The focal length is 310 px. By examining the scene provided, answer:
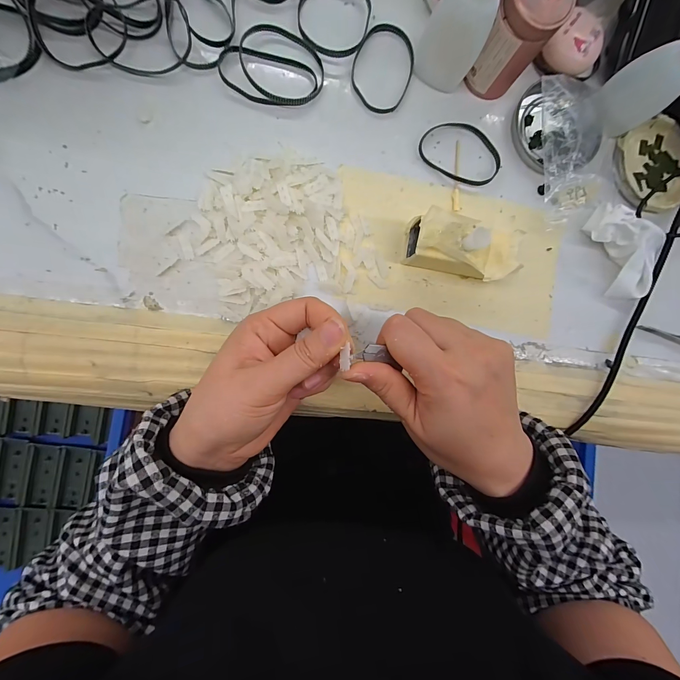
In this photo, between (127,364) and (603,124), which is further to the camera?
(603,124)

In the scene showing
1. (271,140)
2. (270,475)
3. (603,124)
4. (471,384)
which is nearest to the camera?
(471,384)

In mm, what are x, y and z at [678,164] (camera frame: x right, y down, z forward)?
(311, -161, 288)

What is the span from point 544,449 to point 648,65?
29.9cm

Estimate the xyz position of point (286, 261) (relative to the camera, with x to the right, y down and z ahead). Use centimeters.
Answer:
(-4.1, -6.1, 24.2)

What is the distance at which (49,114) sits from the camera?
8.81 inches

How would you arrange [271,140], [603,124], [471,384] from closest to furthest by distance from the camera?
1. [471,384]
2. [271,140]
3. [603,124]

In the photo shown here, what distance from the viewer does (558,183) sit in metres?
0.259

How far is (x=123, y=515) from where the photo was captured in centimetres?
18.2

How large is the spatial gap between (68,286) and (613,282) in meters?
0.444

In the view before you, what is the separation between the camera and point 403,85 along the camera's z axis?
0.842ft

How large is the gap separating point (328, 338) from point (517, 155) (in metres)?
0.246

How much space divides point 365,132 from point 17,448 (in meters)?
0.653

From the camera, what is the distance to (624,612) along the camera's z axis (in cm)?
23.5

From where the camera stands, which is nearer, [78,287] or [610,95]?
[78,287]

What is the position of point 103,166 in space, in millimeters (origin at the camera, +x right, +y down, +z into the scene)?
(-174, -128, 232)

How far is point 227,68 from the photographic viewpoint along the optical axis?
234 mm

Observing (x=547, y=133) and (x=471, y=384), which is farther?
(x=547, y=133)

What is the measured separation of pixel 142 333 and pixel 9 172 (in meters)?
0.143

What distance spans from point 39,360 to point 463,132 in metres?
0.373

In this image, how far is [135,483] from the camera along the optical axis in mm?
165

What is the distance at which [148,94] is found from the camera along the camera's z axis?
0.766ft

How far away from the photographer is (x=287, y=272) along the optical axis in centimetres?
24.4
